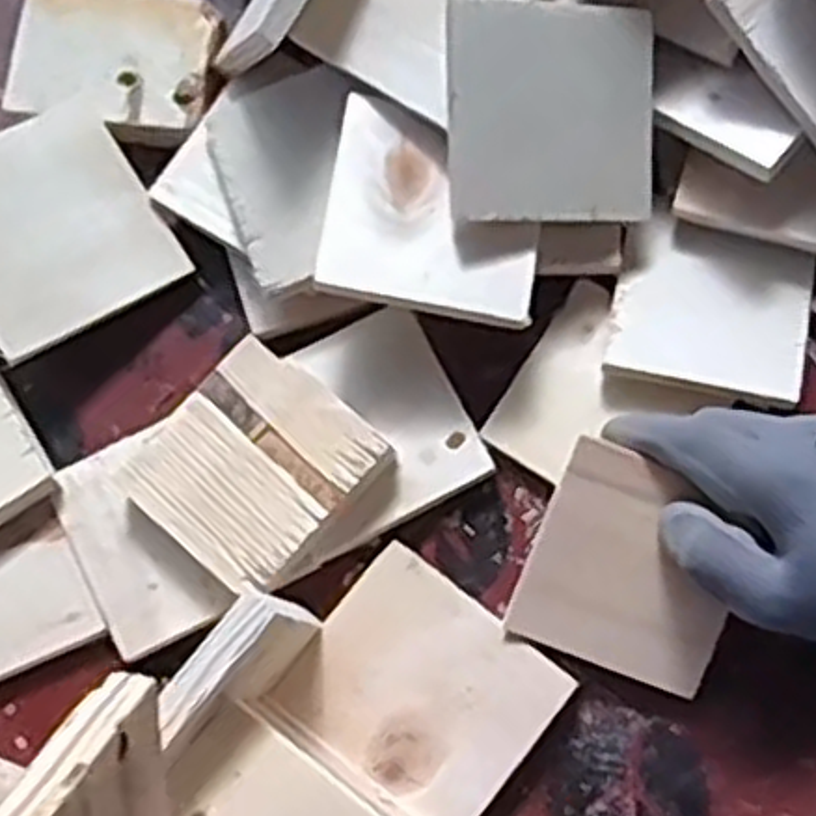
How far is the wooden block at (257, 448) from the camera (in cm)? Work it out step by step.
Opposite edges: (331, 390), (186, 553)
Physical size: about 9.5 cm
Size in pixels = sqrt((331 - 186)^2 + (553 - 390)^2) = 218 px
Focal length: about 1170 px
Distance = focal length * physical size / size in pixels = 1170 * 9.5 / 218 = 51.0 cm
